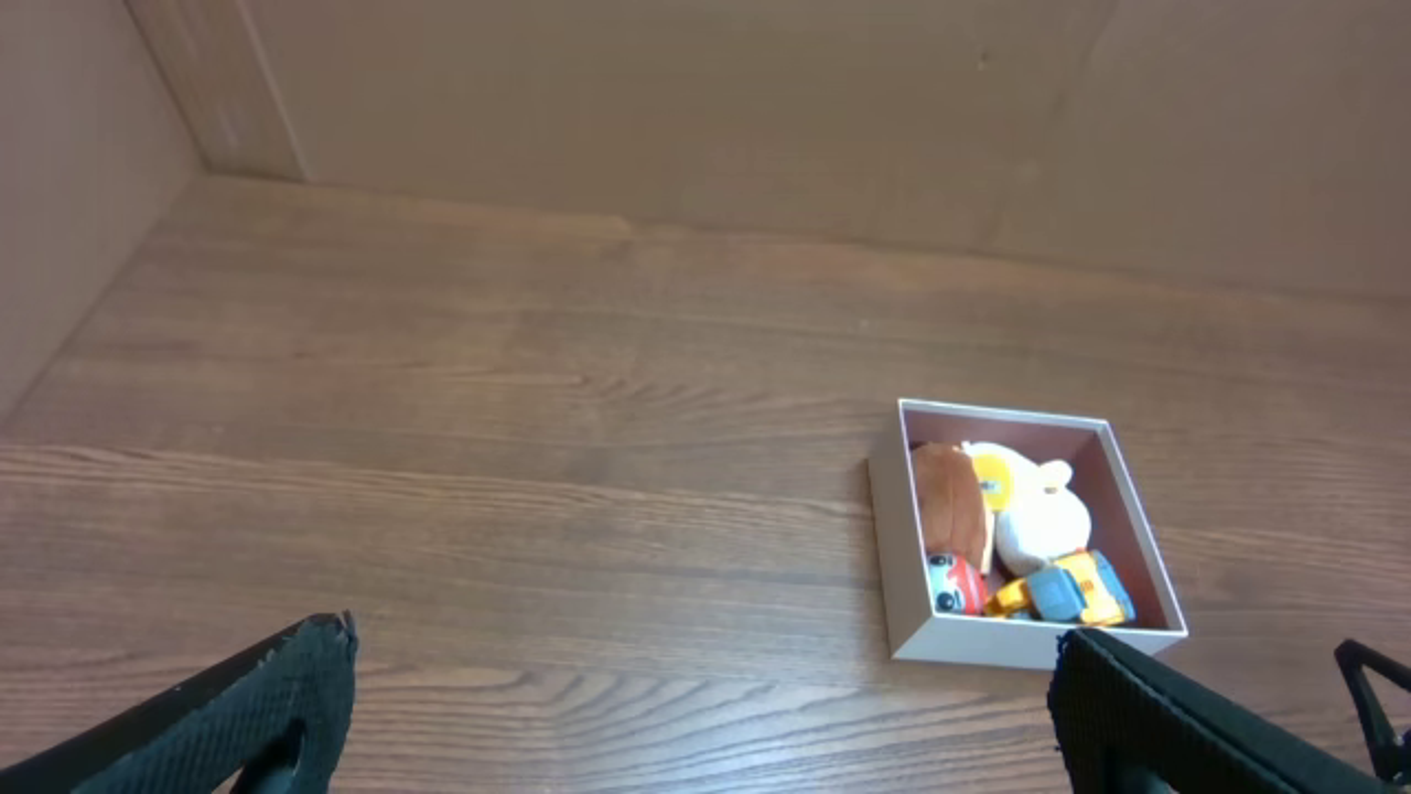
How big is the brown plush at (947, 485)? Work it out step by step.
Real size ≈ 9.0 cm
Edges: (942, 444), (957, 553)
Size in pixels = √((957 − 942)² + (553 − 444)²) = 110 px
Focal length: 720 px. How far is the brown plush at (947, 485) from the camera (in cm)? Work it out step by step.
Distance = focal length × real size / size in pixels = 720 × 9.0 / 110 = 58.9 cm
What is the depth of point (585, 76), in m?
0.714
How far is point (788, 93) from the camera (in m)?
0.727
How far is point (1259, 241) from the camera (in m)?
0.871
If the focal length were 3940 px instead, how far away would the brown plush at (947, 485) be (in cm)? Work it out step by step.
Distance = focal length × real size / size in pixels = 3940 × 9.0 / 110 = 322.4 cm
